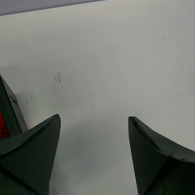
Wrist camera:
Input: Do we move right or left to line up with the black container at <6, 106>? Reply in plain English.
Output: The lateral correction needed for the black container at <6, 106> is to the left.
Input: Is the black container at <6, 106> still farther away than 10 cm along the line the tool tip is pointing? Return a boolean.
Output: false
